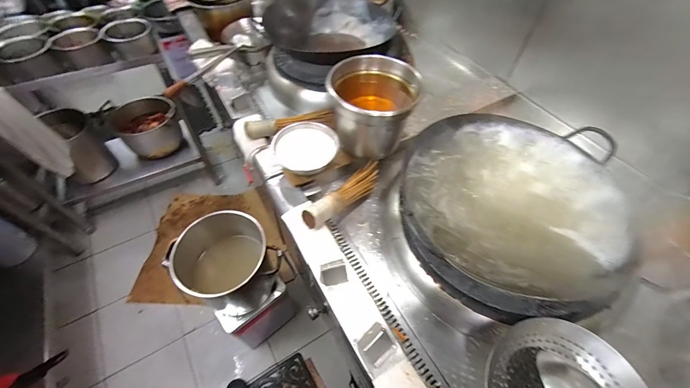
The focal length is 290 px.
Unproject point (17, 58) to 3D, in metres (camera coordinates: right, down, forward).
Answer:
(-1.067, -0.442, 0.956)

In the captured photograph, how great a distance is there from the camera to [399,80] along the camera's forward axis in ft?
2.457

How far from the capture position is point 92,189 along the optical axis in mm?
1477

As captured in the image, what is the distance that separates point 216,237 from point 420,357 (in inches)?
28.78

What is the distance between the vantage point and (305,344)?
1259mm

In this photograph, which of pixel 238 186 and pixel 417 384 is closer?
pixel 417 384

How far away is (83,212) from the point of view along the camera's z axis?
63.57 inches

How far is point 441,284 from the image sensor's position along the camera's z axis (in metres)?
0.593

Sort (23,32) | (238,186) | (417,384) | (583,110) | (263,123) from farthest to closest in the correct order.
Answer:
1. (238,186)
2. (583,110)
3. (23,32)
4. (263,123)
5. (417,384)

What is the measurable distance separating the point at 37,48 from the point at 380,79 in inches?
46.56

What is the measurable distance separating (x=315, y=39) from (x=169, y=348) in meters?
1.392

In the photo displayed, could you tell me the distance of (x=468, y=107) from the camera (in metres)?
0.985

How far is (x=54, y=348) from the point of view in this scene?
119.3 cm

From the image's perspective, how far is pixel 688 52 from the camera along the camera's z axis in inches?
37.56

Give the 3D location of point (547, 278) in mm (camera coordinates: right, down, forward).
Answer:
(335, 139, 484)

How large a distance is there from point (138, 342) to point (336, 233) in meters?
1.119

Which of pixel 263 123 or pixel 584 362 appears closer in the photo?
pixel 584 362

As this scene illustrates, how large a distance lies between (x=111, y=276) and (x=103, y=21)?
111.1 centimetres

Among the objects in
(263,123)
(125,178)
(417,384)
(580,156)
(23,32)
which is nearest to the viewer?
(417,384)

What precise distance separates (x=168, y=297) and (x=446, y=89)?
1505 mm

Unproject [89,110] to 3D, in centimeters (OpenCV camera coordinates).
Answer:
(-155.9, -50.8, 179.0)

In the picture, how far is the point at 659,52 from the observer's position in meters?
1.018

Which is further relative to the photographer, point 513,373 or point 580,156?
point 580,156
